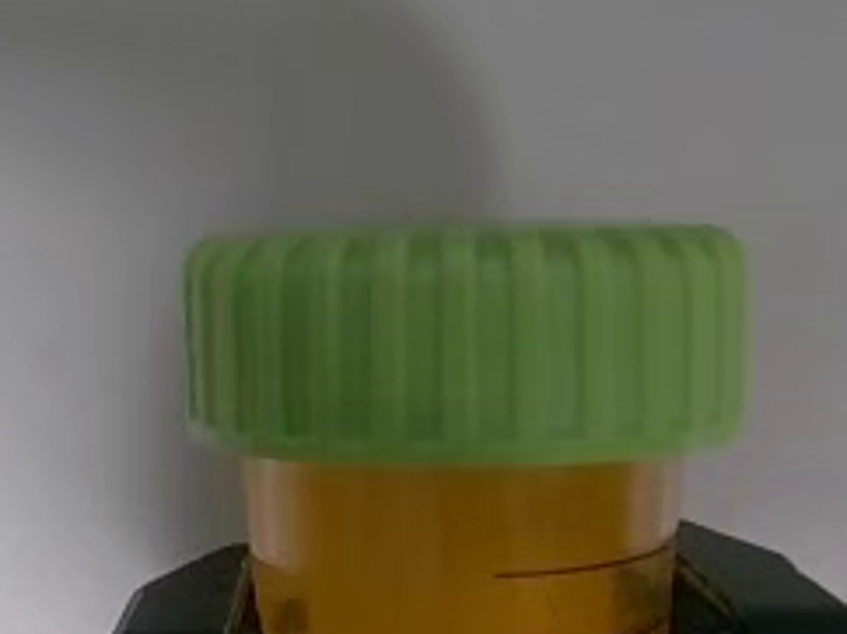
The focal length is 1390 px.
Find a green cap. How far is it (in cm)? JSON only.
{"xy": [449, 341], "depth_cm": 7.6}
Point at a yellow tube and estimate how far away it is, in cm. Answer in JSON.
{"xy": [460, 618], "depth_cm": 8.0}
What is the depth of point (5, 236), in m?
0.108
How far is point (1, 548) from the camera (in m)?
0.114
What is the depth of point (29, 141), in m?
0.106
